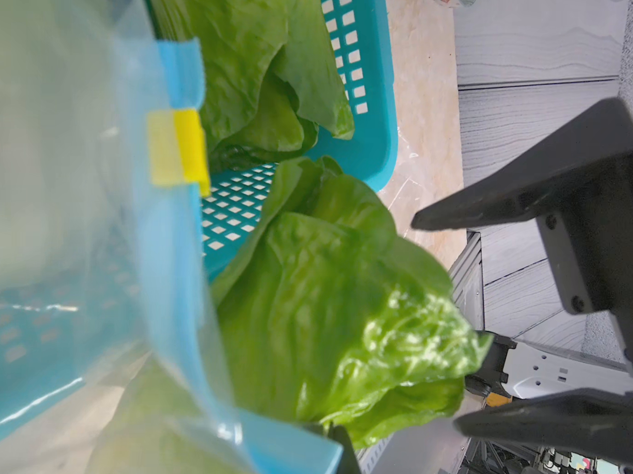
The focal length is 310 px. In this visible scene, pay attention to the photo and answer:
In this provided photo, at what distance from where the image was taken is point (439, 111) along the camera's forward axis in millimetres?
502

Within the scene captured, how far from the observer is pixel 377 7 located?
198 mm

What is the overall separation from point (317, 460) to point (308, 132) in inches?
6.49

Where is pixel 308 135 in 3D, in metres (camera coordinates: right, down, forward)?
(-0.004, -0.058, 0.196)

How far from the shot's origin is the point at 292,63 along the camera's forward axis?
0.479 feet

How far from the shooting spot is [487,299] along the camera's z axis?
0.775 m

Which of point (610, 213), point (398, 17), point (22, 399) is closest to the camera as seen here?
point (22, 399)

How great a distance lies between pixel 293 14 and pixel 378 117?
0.303ft

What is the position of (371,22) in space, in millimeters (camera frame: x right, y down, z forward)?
(34, -122, 199)

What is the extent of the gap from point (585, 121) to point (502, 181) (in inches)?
1.15

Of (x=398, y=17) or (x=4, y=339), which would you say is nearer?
(x=4, y=339)

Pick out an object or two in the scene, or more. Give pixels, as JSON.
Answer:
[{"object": "clear zipper bag", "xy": [7, 157]}]

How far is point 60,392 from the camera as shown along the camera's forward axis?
0.095 meters

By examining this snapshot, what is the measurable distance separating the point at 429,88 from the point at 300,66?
15.04 inches

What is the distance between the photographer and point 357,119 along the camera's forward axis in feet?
0.746

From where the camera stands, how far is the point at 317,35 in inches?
6.27

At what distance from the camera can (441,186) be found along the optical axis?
53.9cm

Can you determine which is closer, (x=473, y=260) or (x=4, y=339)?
(x=4, y=339)
